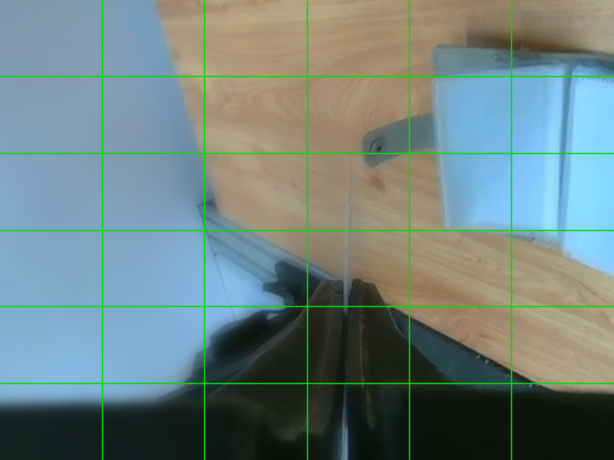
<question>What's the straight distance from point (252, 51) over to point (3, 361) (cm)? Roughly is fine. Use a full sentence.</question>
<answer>In the real scene, point (252, 51) and point (3, 361) are separated by 48 centimeters, point to point.</answer>
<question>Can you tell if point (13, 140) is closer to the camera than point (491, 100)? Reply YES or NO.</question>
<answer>NO</answer>
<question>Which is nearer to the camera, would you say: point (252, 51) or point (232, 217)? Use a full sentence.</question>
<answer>Of point (252, 51) and point (232, 217), the lower depth value goes to point (252, 51).</answer>
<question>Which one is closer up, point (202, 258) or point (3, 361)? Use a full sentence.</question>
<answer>Comparing how far point (202, 258) and point (3, 361) are from the camera, the nearer is point (3, 361).</answer>
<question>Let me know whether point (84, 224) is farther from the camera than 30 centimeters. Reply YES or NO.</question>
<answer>YES</answer>
